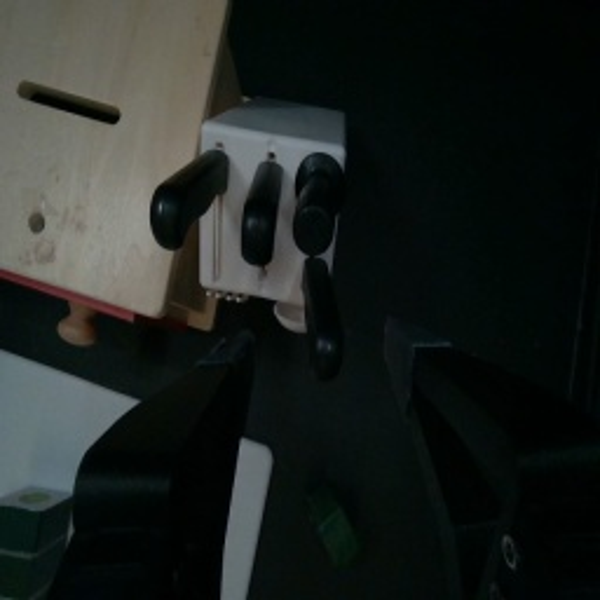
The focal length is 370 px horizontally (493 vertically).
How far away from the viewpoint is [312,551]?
0.926ft

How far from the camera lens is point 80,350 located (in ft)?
0.989

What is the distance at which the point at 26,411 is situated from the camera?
0.295 meters

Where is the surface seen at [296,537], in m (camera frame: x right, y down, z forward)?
(-0.004, 0.139, 0.284)

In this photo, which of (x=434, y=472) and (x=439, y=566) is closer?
(x=434, y=472)

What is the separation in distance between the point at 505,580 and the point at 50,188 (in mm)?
233

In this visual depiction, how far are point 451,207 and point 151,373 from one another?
0.877 ft

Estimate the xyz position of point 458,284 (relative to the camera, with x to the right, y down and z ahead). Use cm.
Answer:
(12.7, -0.8, 29.9)

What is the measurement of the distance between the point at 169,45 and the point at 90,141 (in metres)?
0.059

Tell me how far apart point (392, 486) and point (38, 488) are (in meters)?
0.278

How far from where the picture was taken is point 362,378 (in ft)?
0.965

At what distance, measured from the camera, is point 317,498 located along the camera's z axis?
0.271m

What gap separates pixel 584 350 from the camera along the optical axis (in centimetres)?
29.0

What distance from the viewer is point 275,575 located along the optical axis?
0.282 m

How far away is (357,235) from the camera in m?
0.306

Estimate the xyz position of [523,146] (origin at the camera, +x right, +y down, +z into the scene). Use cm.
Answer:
(18.7, -9.6, 30.8)

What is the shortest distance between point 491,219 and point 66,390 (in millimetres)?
363

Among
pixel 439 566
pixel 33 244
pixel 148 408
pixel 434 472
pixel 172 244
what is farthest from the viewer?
pixel 439 566

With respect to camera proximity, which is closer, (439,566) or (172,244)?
(172,244)

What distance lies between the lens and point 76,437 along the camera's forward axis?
0.958 ft

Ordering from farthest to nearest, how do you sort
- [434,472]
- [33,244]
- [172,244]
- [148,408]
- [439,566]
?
[439,566], [33,244], [172,244], [434,472], [148,408]

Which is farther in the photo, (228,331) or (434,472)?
(228,331)
